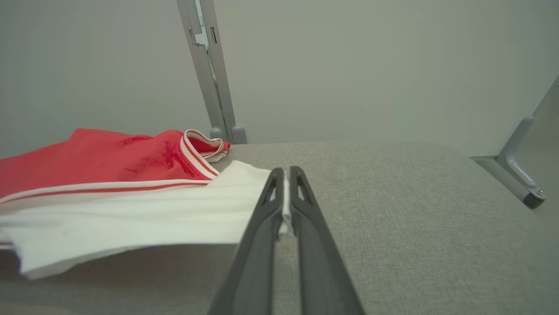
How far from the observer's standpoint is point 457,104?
26.47 inches

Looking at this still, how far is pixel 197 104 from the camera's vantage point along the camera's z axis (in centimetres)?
62.2

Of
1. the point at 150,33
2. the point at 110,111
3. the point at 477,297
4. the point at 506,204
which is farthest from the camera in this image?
the point at 110,111

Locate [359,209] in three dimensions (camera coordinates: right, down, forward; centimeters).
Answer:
(9.0, 6.0, 24.1)

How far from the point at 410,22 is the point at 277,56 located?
34.5 centimetres

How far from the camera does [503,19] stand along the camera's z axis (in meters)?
0.53

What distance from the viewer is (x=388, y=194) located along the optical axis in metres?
0.26

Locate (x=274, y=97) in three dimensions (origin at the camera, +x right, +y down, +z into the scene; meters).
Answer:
(-0.016, -0.170, 0.625)

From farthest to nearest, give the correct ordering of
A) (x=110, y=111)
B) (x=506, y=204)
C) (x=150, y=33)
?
(x=110, y=111) > (x=150, y=33) > (x=506, y=204)

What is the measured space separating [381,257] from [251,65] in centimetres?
52.7

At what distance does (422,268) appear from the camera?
0.619 ft

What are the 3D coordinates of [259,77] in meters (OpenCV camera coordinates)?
(-0.055, -0.215, 0.589)

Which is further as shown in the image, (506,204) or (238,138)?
(238,138)

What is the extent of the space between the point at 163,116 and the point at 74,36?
0.27 metres

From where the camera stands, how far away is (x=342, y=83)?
610mm

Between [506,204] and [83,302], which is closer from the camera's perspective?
[83,302]

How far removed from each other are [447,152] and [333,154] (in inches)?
7.31

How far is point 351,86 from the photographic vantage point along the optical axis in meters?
0.62

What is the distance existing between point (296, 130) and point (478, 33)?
1.829 feet

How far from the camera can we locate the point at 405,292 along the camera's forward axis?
174mm

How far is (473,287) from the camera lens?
0.18 metres

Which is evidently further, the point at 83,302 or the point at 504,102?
the point at 504,102

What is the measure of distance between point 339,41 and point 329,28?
0.133 ft
